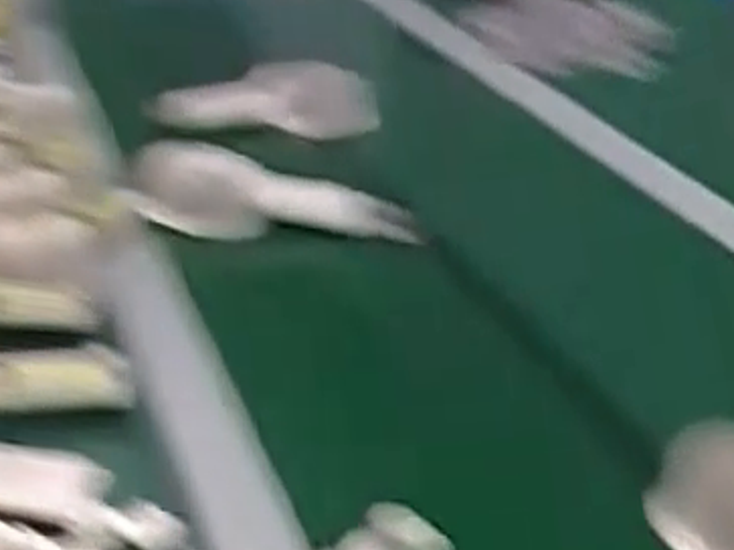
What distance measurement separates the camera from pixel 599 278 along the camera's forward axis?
1.476 metres

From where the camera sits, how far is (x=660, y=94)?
1.428 m

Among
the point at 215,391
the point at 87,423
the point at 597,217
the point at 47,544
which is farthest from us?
the point at 597,217

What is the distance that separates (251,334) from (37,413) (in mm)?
315

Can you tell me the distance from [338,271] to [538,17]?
57.6cm

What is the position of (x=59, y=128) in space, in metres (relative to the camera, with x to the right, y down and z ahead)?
(-0.263, -0.125, 1.117)

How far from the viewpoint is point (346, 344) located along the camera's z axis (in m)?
1.028

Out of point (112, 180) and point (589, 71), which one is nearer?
point (112, 180)

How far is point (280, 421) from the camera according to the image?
1.057 m

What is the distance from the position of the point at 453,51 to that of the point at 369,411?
0.634 metres

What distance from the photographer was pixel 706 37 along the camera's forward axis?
1.418 metres

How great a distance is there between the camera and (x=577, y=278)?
148.8cm

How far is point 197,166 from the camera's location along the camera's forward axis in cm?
105.0

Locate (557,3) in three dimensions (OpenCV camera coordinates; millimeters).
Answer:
(222, -318, 1560)

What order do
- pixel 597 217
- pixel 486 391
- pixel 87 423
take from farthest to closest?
1. pixel 597 217
2. pixel 486 391
3. pixel 87 423

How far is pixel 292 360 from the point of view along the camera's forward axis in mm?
1041

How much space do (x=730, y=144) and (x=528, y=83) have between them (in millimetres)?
222

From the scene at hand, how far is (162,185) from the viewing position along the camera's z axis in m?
1.051

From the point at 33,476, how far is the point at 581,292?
0.928 meters

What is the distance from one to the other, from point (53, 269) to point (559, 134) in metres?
0.630

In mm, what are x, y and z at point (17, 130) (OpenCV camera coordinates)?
(-292, -121, 1088)

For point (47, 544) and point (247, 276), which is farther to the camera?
point (247, 276)

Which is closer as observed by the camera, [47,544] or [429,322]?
[47,544]
